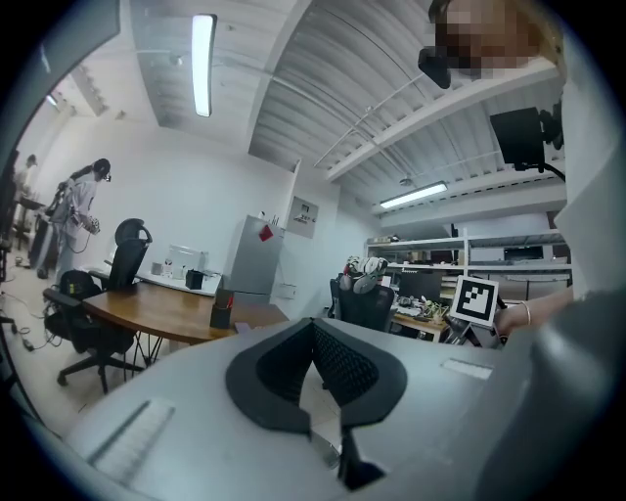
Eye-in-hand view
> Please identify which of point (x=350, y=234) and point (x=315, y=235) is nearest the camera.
Should be point (x=315, y=235).
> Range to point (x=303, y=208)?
About 7.8 feet.
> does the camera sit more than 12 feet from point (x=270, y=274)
No
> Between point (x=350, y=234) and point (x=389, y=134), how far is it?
Around 6.6 feet.
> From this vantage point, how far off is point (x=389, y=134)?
Roughly 4.8 feet.
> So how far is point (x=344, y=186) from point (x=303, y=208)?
Somewhere around 4.2 feet.
